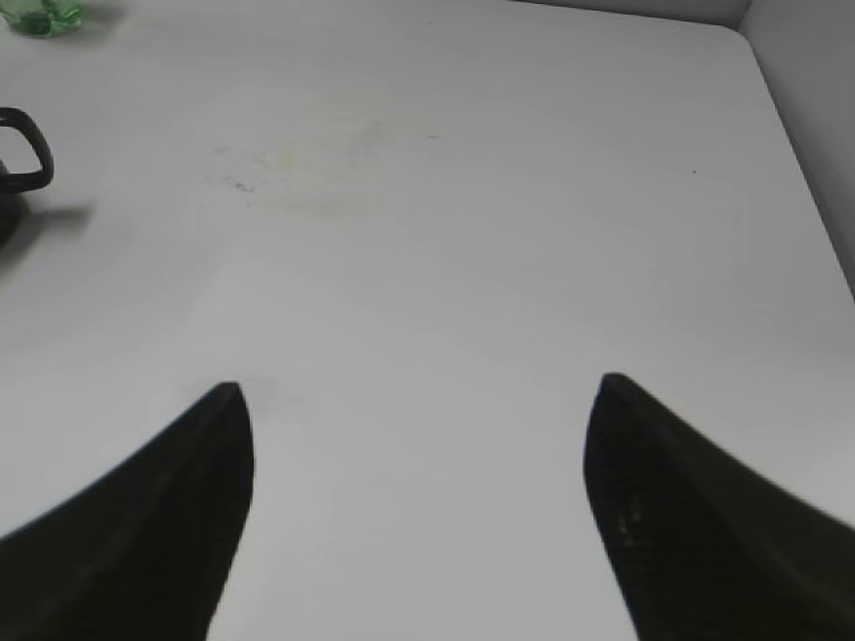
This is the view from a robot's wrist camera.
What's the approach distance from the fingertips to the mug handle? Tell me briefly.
11.0 inches ahead.
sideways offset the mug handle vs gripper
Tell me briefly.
9.1 inches to the left, approximately.
